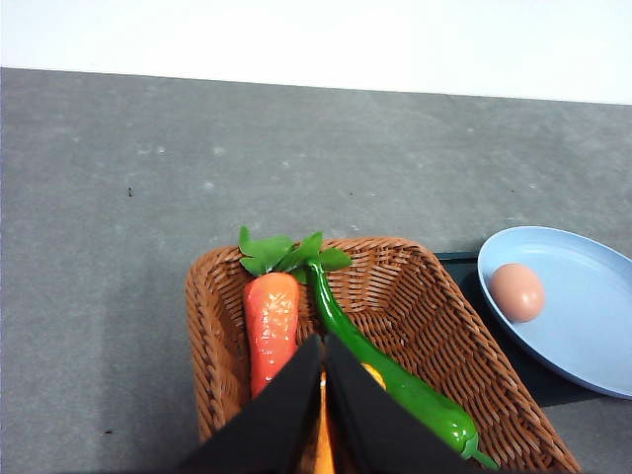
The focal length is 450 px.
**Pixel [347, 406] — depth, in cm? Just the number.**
8.5

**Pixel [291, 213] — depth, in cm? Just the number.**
48.2

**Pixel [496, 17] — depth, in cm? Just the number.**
75.0

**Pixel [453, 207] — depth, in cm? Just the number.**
54.7

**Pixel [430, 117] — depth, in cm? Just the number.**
74.2

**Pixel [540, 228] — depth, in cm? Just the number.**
49.5

